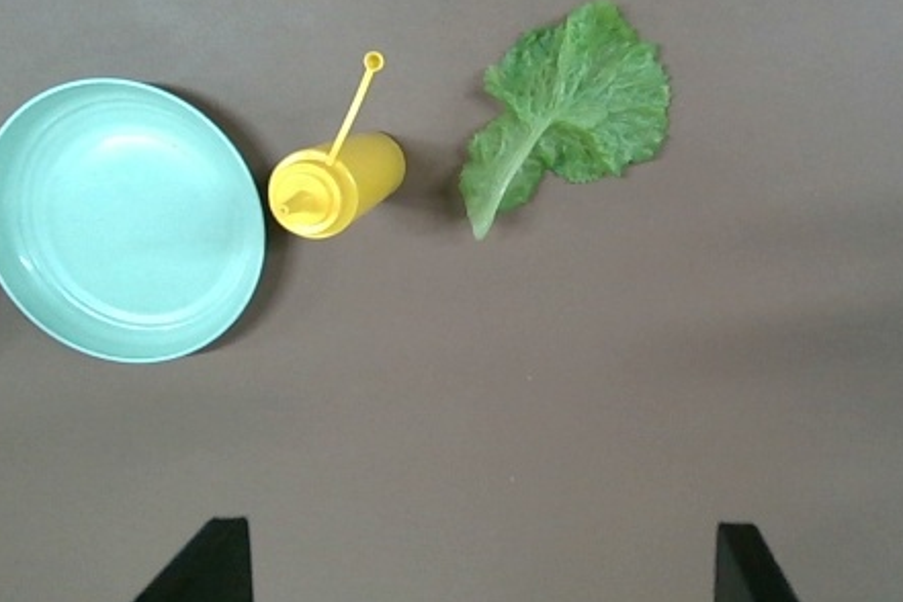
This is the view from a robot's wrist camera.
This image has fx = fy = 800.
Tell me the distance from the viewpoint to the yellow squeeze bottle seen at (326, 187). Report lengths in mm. 405 millimetres or so.
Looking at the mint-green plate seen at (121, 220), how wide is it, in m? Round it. Looks like 0.20 metres.
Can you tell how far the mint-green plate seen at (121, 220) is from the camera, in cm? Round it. About 56 centimetres from the camera.
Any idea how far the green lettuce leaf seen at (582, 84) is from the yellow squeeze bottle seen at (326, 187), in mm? I get 196 millimetres.
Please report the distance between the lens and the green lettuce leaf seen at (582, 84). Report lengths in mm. Its depth is about 522 millimetres.
